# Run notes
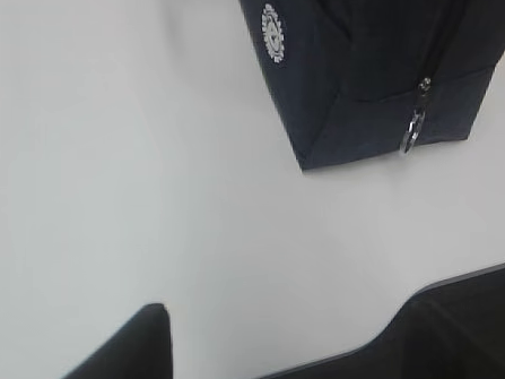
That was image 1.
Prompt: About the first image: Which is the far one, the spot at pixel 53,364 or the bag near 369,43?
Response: The spot at pixel 53,364.

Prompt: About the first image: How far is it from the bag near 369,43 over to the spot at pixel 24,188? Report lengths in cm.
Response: About 23.1 cm.

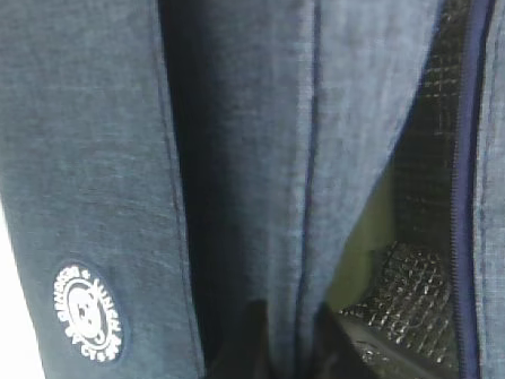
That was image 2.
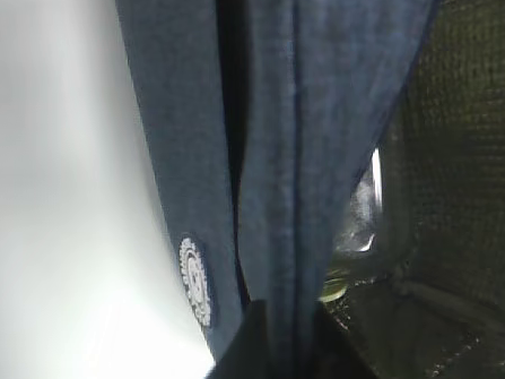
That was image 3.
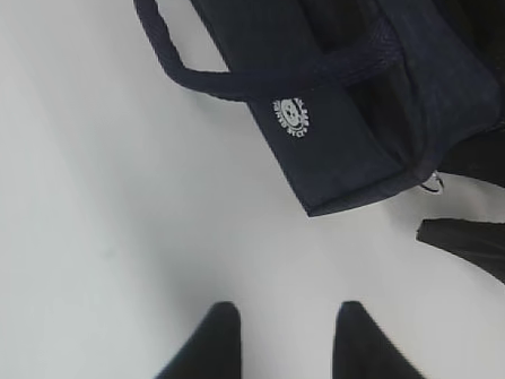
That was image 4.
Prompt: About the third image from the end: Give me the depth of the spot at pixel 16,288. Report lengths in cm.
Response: About 23.3 cm.

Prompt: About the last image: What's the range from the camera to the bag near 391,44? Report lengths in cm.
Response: About 23.2 cm.

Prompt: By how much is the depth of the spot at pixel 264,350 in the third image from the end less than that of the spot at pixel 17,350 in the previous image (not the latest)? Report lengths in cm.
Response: 13.6 cm.

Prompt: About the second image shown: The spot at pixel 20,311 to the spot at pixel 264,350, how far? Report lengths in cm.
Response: About 17.2 cm.

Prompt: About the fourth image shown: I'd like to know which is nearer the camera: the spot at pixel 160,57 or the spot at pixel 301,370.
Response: The spot at pixel 160,57.

